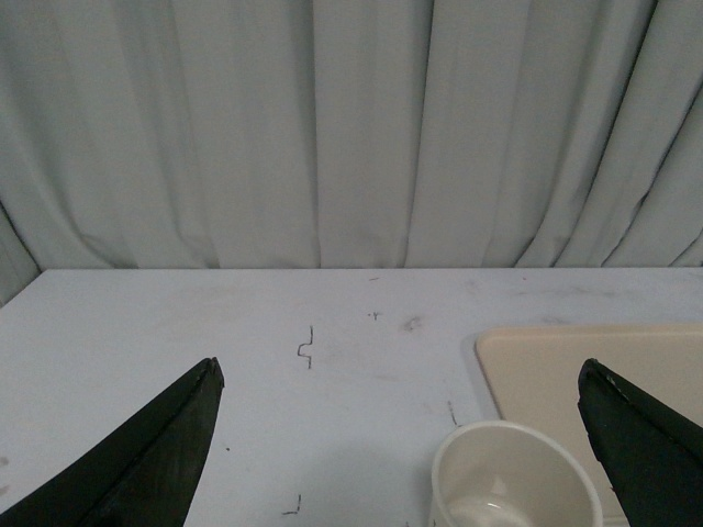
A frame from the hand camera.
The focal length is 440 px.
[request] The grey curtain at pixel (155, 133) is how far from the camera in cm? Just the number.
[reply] 49.6
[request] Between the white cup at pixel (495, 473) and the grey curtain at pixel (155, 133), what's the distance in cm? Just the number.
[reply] 48.2
